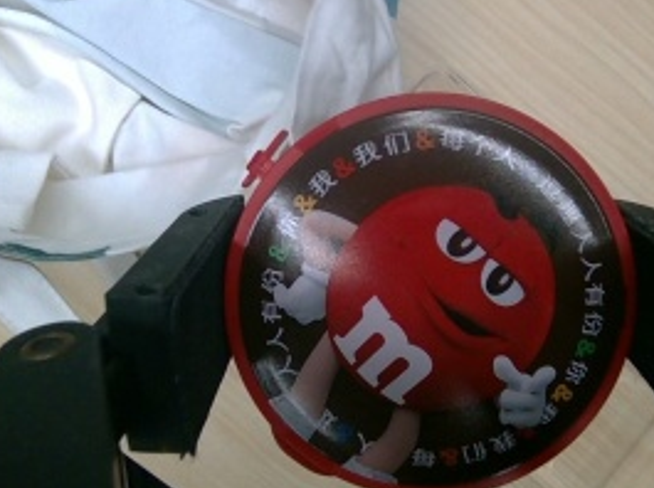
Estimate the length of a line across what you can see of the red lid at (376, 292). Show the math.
Actual size ≈ 5.3 cm
Endpoints: (228, 292), (633, 292)
Apparent size = 633 - 228 = 405 px
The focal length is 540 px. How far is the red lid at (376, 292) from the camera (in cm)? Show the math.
Distance from the camera = focal length · actual size / apparent size = 540 · 5.3 / 405 = 7.1 cm
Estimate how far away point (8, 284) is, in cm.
22.0
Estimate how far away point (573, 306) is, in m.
0.069
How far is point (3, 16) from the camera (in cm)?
28.2
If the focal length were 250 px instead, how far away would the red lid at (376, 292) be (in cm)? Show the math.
Distance from the camera = focal length · actual size / apparent size = 250 · 5.3 / 405 = 3.3 cm
